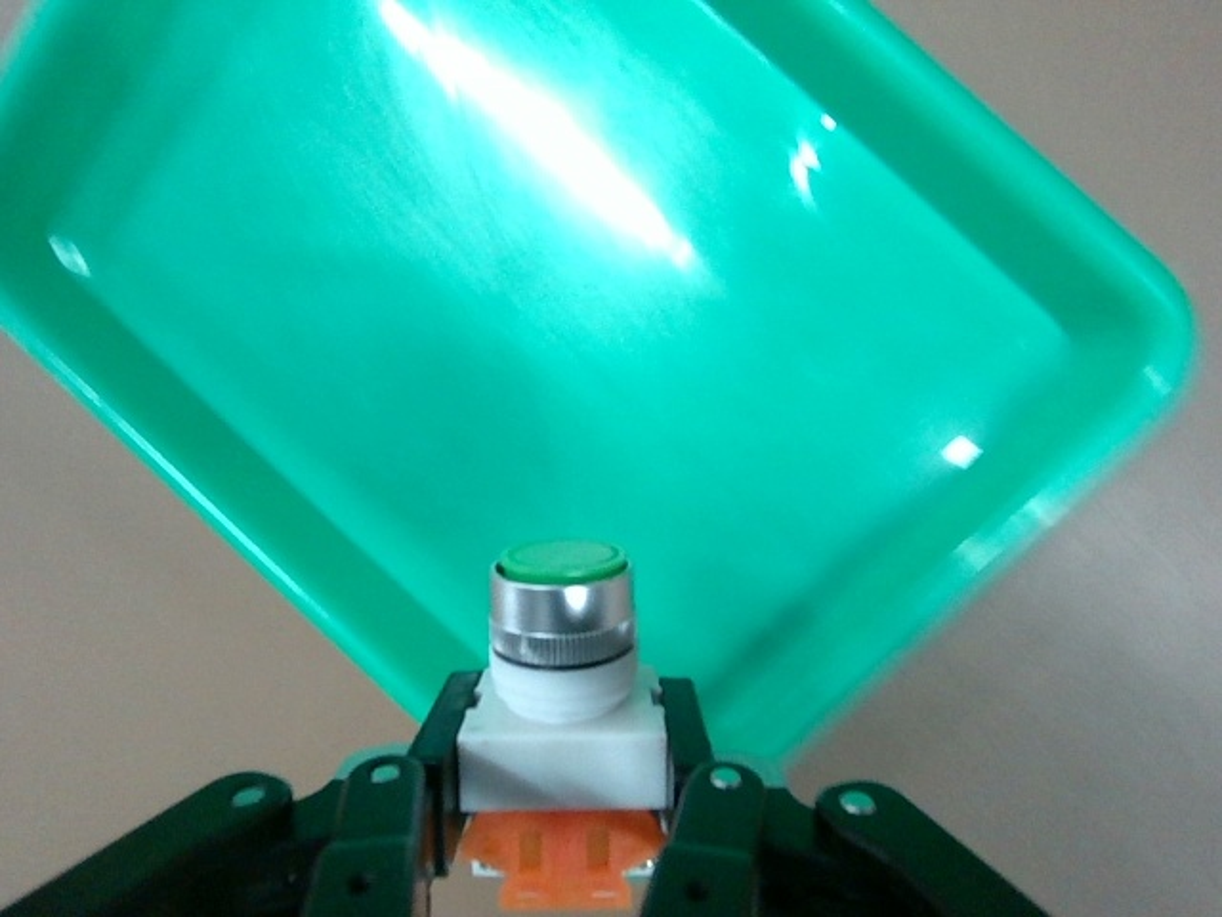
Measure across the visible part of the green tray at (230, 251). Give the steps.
Physical size: about 34.5 cm
Opposite edges: (60, 381), (1184, 381)
Apparent size = 1184 - 60 = 1124 px
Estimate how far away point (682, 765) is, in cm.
12.4
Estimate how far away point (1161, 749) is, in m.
0.236
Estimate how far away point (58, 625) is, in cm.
29.8
